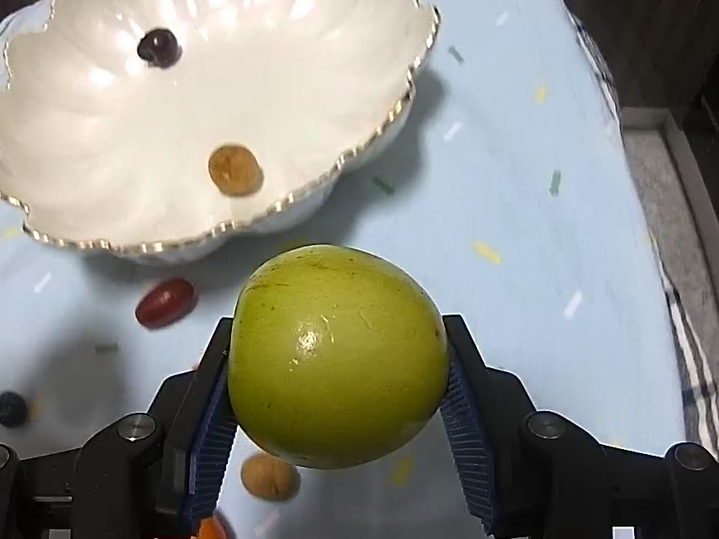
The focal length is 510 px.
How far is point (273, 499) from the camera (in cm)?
18.5
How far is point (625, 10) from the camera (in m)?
0.609
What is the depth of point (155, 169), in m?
0.297
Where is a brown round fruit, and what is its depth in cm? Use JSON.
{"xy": [270, 479], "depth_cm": 18.6}
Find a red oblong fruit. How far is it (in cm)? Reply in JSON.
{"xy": [168, 300], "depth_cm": 24.2}
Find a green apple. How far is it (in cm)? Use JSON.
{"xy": [338, 344], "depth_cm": 8.6}
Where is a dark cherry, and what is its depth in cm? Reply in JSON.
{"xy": [159, 50], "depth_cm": 33.4}
